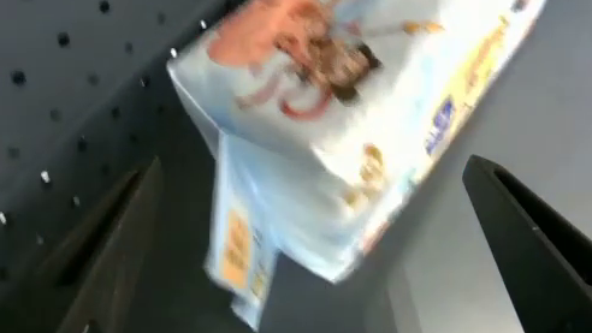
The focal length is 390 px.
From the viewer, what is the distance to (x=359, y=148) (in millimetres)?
125

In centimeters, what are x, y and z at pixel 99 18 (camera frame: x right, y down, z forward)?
(-9.9, -7.4, 19.8)

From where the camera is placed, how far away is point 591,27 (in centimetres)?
27.2

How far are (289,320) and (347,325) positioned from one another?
2.9cm

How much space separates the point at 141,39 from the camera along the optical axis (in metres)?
0.223

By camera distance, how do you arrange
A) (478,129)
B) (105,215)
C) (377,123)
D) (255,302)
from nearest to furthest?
(105,215), (377,123), (255,302), (478,129)

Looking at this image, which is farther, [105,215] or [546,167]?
[546,167]

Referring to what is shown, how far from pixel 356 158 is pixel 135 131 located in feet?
0.551

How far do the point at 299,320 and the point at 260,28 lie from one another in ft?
0.456

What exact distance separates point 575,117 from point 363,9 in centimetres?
16.5

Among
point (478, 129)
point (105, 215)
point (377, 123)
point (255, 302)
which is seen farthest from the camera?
point (478, 129)

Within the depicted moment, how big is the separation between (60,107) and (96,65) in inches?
1.13

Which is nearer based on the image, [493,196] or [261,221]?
[493,196]

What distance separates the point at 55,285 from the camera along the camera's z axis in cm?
7.5

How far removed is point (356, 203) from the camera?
0.135 m

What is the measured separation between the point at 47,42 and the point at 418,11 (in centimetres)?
16.3

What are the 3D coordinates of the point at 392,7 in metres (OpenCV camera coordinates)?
(0.035, -0.058, 0.148)

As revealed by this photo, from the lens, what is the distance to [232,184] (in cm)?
12.7

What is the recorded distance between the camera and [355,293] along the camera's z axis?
20.0cm

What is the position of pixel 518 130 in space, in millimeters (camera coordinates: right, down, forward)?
(130, -21, 237)

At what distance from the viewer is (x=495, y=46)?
0.628ft

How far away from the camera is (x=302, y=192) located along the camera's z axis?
135 millimetres

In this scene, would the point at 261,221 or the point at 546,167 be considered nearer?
the point at 261,221
